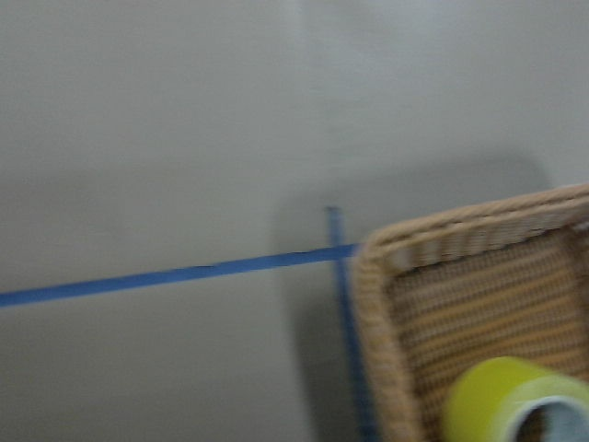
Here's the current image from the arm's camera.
The distance from the camera to the spot at column 458, row 110 comes out to 36 cm.
The spot at column 55, row 419 has a depth from the camera of 31 cm.
From the viewpoint of this photo, the spot at column 33, row 289 is 31 cm away.
